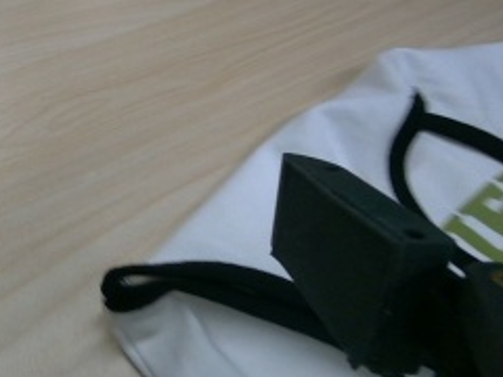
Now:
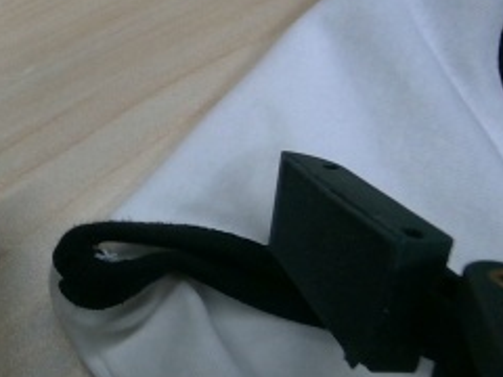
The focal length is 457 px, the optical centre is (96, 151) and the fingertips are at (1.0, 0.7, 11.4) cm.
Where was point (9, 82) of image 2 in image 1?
[78, 182]
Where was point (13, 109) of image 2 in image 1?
[81, 199]
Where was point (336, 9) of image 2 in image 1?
[282, 141]
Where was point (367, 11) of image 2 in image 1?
[301, 143]
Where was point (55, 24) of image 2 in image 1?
[108, 143]
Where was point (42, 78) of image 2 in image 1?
[100, 179]
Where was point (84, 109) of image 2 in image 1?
[127, 200]
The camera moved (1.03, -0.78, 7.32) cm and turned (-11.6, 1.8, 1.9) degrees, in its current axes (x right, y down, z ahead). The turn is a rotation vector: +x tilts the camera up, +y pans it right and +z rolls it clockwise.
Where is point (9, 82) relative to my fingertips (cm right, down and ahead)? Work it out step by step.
Same point in image 1: (78, 182)
Lens distortion: small
With the camera's turn undone = (78, 182) rotated by (11.6, -1.8, -1.9) degrees = (63, 90)
Disparity in x = 63 - 9 = 54 px
Pixels from centre = 63 - 96 = -33 px
Depth = (focal length * move right - pixels from centre * move ahead) / disparity = (457 * 1.03 - (-33) * 7.32) / 54 = (470.71 - (-241.56)) / 54 = 712.27 / 54 = 13.2 cm
Right of the camera = (x - centre x) * depth / focal length = (9 - 96) * 13.2 / 457 = -2.5 cm
Down from the camera = (y - centre y) * depth / focal length = (82 - 151) * 13.2 / 457 = -2.0 cm
Offset = (right, down, depth) - fingertips = (-2.5, -2.0, 13.2) - (1.0, 0.7, 11.4) = (-3.5, -2.7, 1.8) cm
Between the fingers? no
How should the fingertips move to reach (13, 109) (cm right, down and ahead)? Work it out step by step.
Same point in image 1: (81, 199)
Lens distortion: small
With the camera's turn undone = (81, 199) rotated by (11.6, -1.8, -1.9) degrees = (67, 107)
Disparity in x = 67 - 13 = 54 px
Pixels from centre = 67 - 96 = -29 px
Depth = (focal length * move right - pixels from centre * move ahead) / disparity = (457 * 1.03 - (-29) * 7.32) / 54 = (470.71 - (-212.28)) / 54 = 682.99 / 54 = 12.6 cm
Right of the camera = (x - centre x) * depth / focal length = (13 - 96) * 12.6 / 457 = -2.3 cm
Down from the camera = (y - centre y) * depth / focal length = (109 - 151) * 12.6 / 457 = -1.2 cm
Offset = (right, down, depth) - fingertips = (-2.3, -1.2, 12.6) - (1.0, 0.7, 11.4) = (-3.3, -1.9, 1.2) cm
Between the fingers? no
